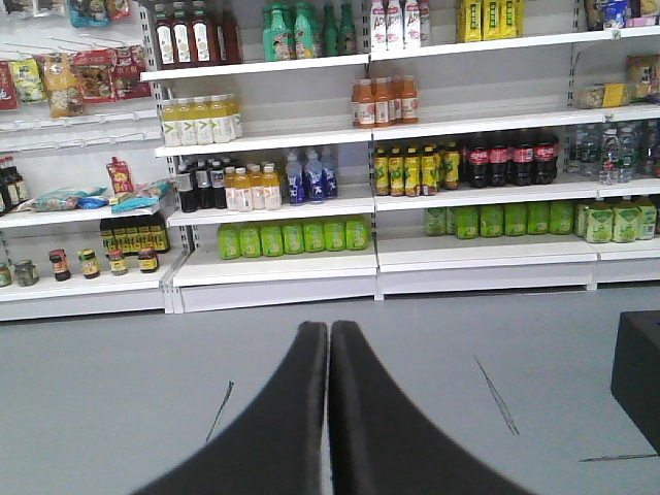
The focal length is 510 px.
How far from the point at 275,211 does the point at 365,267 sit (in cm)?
44.6

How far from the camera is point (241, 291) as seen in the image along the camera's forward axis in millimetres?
2195

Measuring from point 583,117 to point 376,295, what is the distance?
42.36 inches

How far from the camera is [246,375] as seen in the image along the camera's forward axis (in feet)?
5.778

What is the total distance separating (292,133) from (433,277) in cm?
88.3

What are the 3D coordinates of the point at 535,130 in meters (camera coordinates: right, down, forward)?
(0.909, -0.447, 2.227)

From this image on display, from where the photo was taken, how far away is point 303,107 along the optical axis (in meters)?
2.309

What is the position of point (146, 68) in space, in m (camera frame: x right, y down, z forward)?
(-0.791, -0.727, 2.269)

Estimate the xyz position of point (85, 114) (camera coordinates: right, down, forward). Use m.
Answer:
(-1.092, -0.537, 2.335)

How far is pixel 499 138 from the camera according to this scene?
221.4cm

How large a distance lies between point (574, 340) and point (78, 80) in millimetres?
2269

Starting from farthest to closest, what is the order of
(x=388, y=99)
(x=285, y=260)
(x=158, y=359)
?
(x=285, y=260)
(x=388, y=99)
(x=158, y=359)

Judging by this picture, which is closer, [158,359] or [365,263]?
[158,359]

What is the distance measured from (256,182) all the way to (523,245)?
118.1 centimetres

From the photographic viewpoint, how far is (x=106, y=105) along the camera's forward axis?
232.6cm

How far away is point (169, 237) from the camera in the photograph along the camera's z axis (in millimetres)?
2541

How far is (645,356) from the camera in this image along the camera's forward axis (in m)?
0.491

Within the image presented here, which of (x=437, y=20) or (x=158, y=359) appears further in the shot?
(x=437, y=20)

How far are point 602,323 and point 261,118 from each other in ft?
5.337

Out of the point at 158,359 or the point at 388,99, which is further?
the point at 388,99

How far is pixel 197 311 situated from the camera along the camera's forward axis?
2230 mm

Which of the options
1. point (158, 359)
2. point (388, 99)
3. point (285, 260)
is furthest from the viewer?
point (285, 260)

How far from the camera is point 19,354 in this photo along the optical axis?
6.651ft
